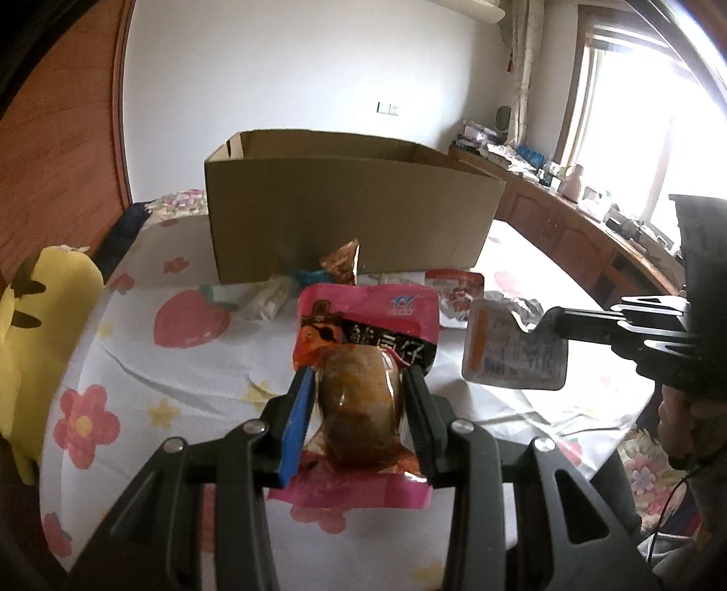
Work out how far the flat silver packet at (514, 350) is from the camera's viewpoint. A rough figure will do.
7 inches
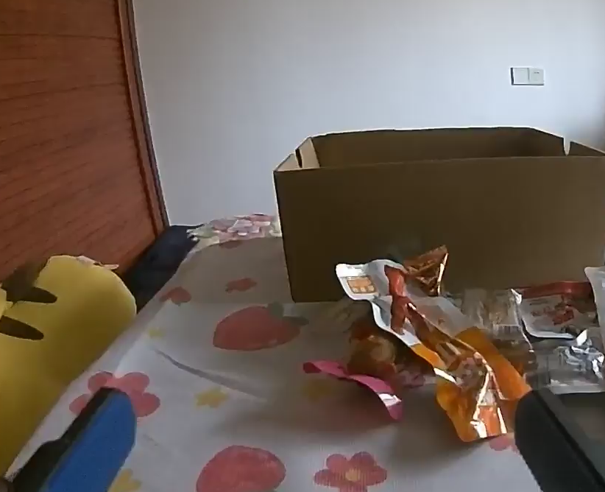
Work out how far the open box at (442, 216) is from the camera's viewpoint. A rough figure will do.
14 inches
